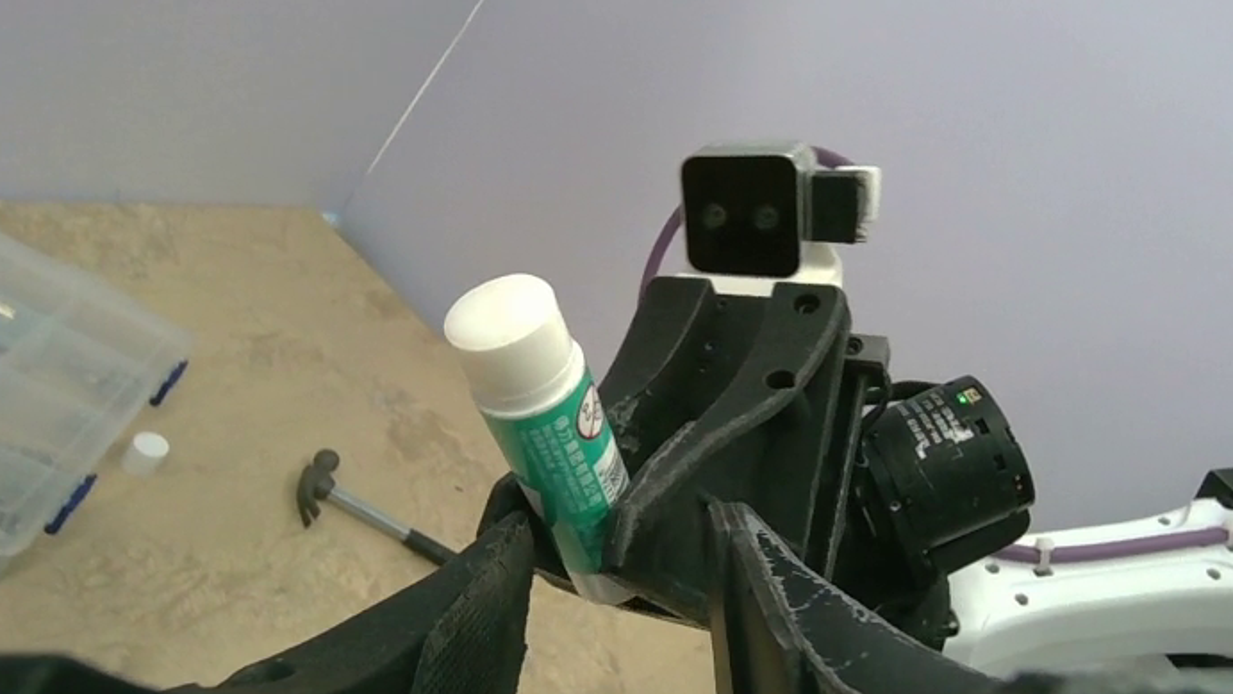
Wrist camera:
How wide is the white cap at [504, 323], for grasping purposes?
1.7 centimetres.

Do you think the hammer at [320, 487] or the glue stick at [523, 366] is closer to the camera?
The glue stick.

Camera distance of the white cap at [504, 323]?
11.5 centimetres.

